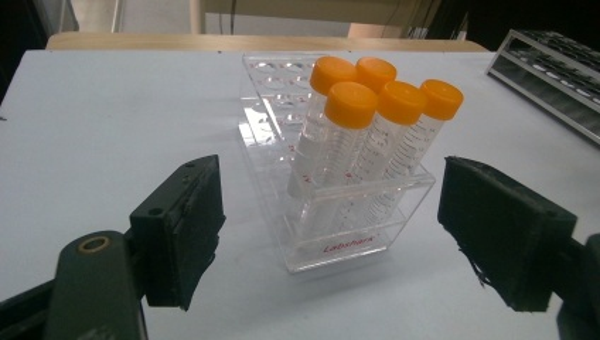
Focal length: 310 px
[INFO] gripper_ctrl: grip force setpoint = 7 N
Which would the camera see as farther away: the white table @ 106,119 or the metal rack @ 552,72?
The metal rack.

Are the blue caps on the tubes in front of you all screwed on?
The caps on the tubes are orange, not blue.

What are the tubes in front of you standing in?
A clear plastic rack

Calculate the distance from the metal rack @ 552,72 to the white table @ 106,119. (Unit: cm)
56.2 cm.

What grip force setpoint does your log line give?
7 N

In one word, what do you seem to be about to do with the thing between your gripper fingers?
Grasping

